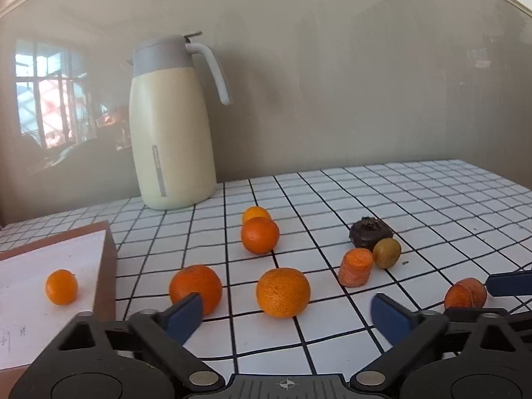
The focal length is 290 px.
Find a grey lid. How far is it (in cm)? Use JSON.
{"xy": [166, 51], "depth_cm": 33.1}
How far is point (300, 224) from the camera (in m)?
0.35
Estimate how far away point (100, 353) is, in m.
0.06
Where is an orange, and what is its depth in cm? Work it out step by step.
Pixel: (282, 290)
Endpoints: (256, 292), (310, 292)
Size in the image = 310 - 256 = 54 px
Real size: about 3.9 cm
Depth = focal length * real size / size in the image = 290 * 3.9 / 54 = 20.9 cm
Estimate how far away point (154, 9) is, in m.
0.39
